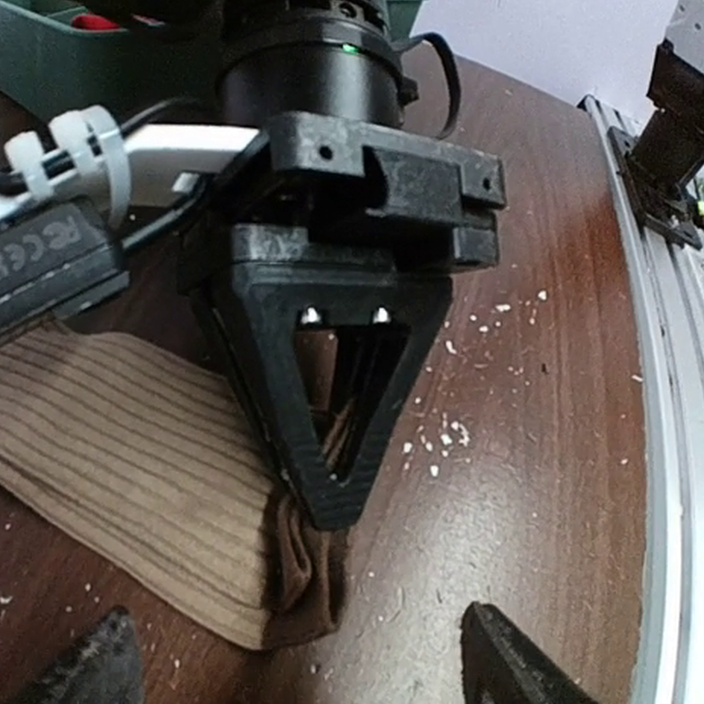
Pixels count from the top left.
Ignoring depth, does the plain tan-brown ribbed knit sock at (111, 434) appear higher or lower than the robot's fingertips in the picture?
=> higher
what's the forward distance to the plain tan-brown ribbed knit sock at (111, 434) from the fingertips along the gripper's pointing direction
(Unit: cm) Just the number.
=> 7.7
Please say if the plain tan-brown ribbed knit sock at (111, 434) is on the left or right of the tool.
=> left
